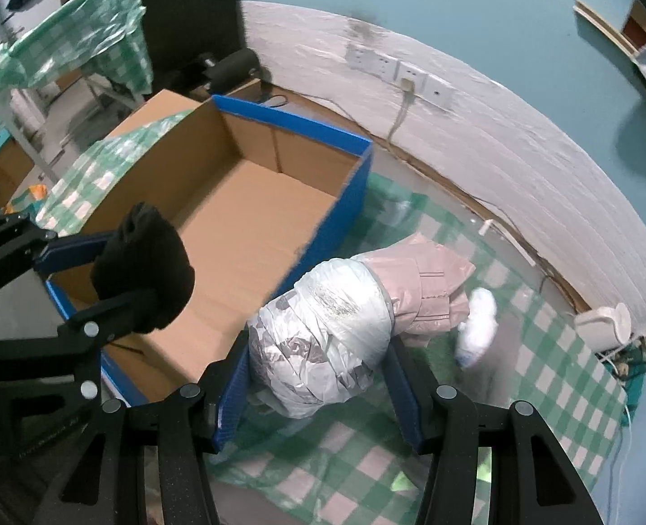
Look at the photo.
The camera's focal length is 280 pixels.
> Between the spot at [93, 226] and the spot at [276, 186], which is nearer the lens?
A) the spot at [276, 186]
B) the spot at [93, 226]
B
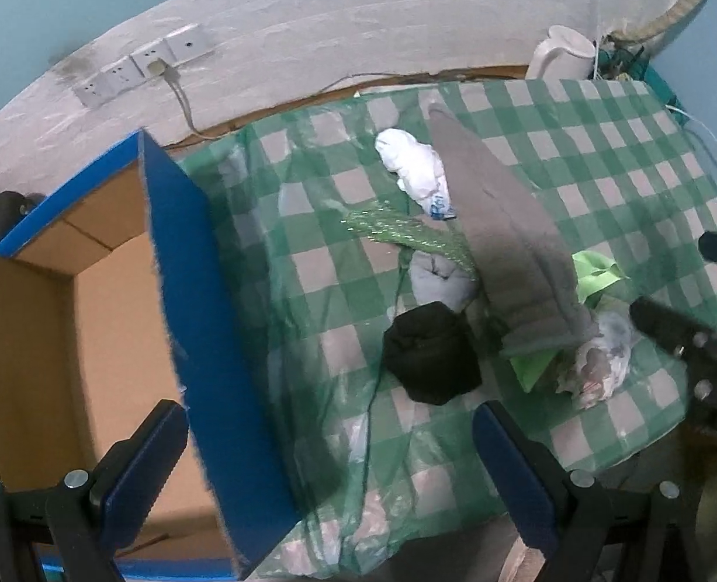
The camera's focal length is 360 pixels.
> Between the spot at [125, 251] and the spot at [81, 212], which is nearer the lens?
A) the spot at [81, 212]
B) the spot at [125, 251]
A
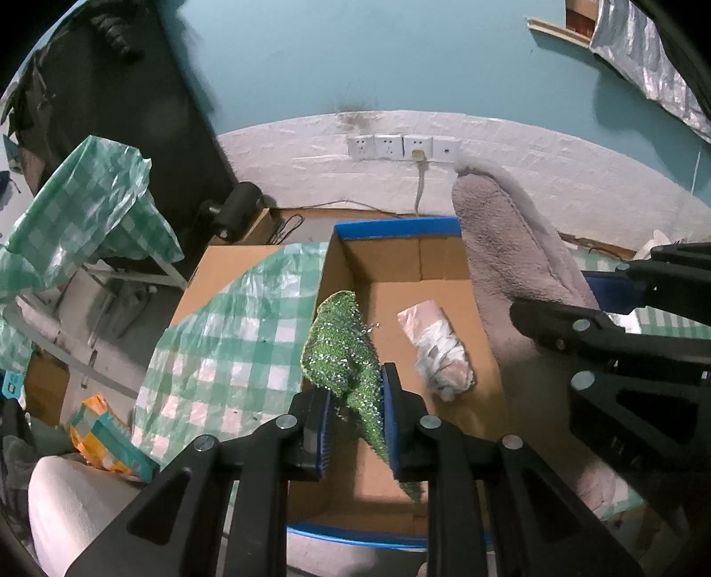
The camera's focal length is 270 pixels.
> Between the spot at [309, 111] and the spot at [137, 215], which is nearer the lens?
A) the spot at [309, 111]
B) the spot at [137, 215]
B
